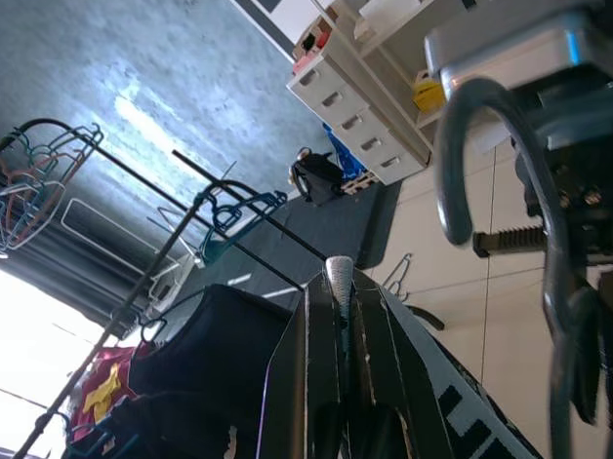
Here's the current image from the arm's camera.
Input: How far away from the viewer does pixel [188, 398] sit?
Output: about 79.8 cm
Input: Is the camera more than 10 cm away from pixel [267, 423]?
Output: no
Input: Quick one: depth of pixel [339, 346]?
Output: about 7.3 cm
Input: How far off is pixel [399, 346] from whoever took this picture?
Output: about 7.3 cm
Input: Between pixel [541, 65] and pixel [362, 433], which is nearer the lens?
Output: pixel [362, 433]
